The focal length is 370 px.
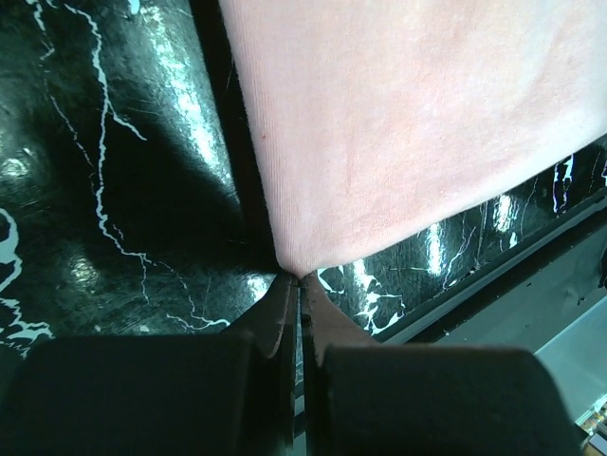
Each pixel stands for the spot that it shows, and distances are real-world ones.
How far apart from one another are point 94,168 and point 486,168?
0.151m

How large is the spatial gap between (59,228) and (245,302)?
0.071m

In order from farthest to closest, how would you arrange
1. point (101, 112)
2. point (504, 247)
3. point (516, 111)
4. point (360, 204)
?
point (504, 247) → point (516, 111) → point (360, 204) → point (101, 112)

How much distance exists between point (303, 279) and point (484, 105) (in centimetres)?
10.1

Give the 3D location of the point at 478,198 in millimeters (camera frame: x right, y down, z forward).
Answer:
(79, -15, 167)

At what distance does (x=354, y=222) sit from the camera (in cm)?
13.5

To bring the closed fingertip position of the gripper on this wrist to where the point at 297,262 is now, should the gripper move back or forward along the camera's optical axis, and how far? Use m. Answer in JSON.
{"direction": "back", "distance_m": 0.020}

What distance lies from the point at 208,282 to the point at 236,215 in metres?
0.028

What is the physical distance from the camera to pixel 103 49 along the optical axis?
0.300ft

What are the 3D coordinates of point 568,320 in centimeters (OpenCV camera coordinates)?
(25.9, 8.7, 35.9)

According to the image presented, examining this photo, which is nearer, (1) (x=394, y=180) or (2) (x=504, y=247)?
(1) (x=394, y=180)

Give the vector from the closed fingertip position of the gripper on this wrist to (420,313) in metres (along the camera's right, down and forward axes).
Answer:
(0.072, 0.030, 0.073)

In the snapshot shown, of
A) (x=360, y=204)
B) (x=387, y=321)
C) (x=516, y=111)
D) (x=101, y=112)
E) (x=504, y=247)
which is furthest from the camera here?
(x=504, y=247)

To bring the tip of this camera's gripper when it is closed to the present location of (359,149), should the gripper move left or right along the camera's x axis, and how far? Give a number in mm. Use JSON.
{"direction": "right", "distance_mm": 21}

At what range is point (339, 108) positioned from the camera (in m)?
0.118

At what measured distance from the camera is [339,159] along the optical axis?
123 millimetres

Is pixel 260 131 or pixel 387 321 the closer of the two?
pixel 260 131

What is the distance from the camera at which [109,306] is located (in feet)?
0.401

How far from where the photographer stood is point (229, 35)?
102mm

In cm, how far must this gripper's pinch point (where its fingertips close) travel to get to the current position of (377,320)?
7.4

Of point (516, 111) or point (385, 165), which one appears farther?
point (516, 111)

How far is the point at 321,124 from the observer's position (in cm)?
11.7

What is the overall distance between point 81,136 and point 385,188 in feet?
0.322

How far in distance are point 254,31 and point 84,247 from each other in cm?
8.0

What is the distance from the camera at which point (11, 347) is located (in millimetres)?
112

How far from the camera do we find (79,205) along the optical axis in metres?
0.104

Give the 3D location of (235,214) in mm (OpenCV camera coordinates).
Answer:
(-24, -6, 131)
